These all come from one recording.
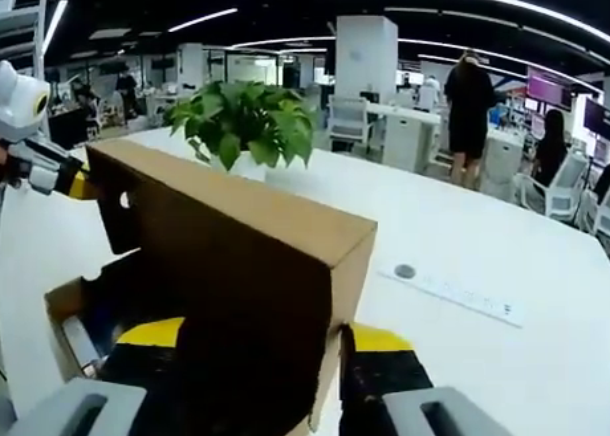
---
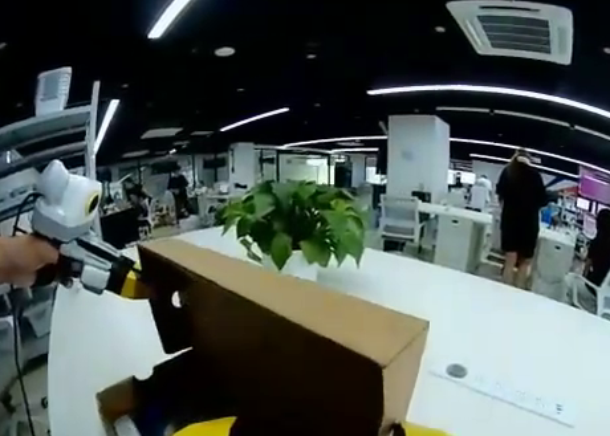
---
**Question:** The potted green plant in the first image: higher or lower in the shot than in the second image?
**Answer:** higher

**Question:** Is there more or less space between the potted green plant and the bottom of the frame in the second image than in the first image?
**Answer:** less

